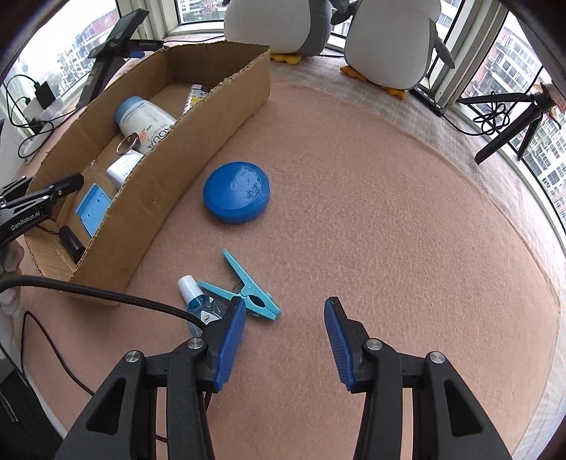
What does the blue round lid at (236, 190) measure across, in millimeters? 48 mm.
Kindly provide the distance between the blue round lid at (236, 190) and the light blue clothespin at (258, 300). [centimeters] 7.7 cm.
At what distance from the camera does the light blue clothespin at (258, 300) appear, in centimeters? 13.4 cm.
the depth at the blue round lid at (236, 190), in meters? 0.150 m.
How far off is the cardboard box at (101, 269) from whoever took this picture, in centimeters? 9.6 cm.
